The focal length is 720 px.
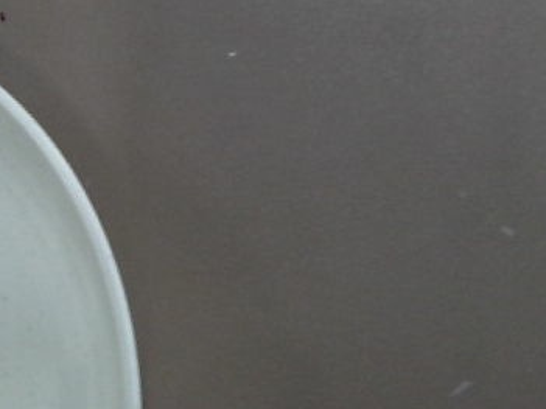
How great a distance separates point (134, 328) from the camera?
179 millimetres

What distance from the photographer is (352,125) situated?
0.180m

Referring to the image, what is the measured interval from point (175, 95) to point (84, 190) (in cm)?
3.4

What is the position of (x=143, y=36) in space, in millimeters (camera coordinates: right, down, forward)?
(-34, -45, 187)

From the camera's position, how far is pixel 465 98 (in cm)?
17.8

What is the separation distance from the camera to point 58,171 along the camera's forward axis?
0.180 metres

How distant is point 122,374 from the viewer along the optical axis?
0.174 metres

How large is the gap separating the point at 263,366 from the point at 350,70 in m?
0.076

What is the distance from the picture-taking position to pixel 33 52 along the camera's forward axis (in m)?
0.190

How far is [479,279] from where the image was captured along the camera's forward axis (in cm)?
17.3

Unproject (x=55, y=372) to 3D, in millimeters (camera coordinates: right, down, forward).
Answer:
(-54, 42, 178)

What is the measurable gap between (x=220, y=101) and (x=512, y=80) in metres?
0.072

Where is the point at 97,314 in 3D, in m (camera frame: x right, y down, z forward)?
(-0.043, 0.027, 0.178)

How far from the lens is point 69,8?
0.624 feet

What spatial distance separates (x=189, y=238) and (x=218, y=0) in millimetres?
63

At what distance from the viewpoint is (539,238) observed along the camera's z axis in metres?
0.173

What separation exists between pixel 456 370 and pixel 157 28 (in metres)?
0.112
